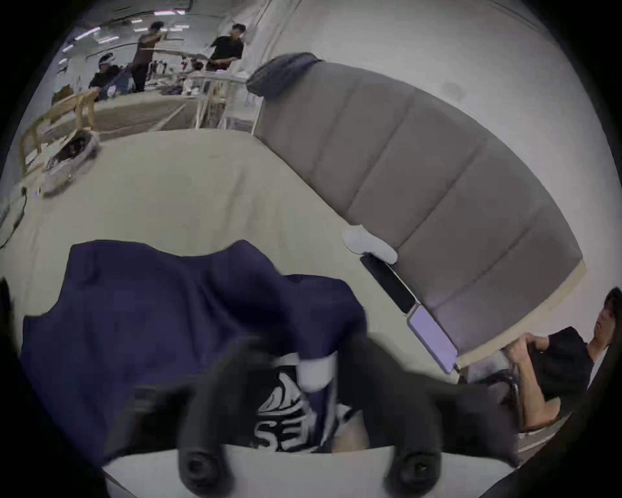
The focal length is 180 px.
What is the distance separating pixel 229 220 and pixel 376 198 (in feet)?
1.024

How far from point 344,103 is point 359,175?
20.0cm

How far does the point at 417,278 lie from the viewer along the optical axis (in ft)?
1.180

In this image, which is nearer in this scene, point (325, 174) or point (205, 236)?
point (205, 236)

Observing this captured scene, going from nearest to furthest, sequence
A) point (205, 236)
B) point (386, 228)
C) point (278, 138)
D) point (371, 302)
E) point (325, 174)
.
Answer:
point (205, 236) → point (371, 302) → point (386, 228) → point (325, 174) → point (278, 138)

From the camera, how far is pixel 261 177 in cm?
46.3

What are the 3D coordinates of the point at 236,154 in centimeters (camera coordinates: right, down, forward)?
(-23.9, -30.3, 50.9)

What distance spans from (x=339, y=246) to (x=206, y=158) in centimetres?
44.4

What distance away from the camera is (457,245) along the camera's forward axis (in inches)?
11.04

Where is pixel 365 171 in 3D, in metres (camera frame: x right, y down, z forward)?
(0.125, -0.180, 0.390)

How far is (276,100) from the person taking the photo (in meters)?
0.541

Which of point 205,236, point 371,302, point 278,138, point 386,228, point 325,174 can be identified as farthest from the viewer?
point 278,138

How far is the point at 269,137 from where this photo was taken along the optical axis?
632 mm

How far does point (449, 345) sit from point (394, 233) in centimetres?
29.2

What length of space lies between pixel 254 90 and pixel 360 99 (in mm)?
408

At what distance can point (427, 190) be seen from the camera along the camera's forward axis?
300mm

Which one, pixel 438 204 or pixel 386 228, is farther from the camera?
pixel 386 228

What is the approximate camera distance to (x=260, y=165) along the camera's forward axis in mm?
513

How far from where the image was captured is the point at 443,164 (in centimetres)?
26.1

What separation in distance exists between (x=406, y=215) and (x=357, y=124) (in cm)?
24.2

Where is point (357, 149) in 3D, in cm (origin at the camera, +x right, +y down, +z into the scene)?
(10.9, -23.8, 38.8)

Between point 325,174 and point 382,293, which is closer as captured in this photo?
point 382,293

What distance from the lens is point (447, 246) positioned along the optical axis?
0.296 meters
